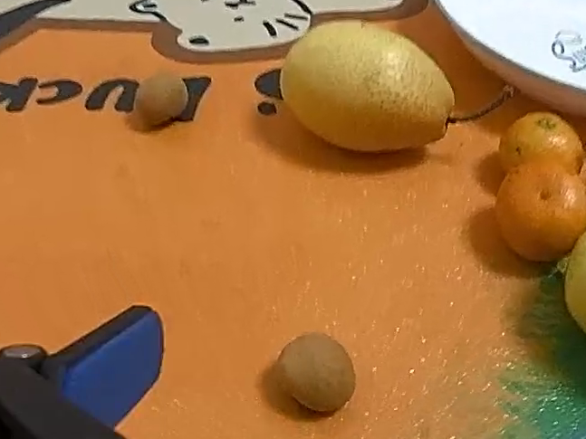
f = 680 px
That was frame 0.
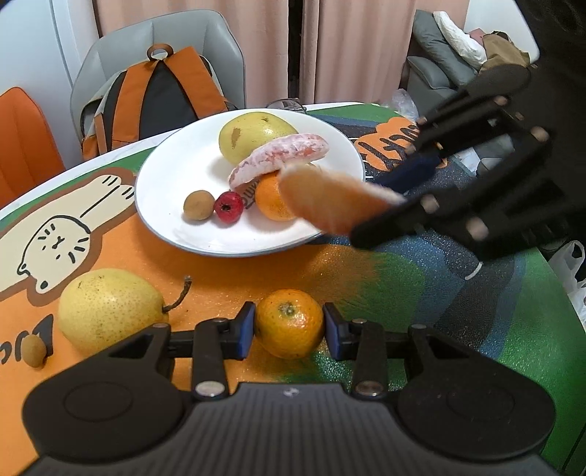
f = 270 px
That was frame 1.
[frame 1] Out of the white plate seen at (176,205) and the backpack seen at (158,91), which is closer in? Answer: Looks like the white plate.
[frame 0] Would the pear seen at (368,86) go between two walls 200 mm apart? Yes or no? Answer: yes
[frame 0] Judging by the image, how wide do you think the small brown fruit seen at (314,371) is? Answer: Around 29 mm across.
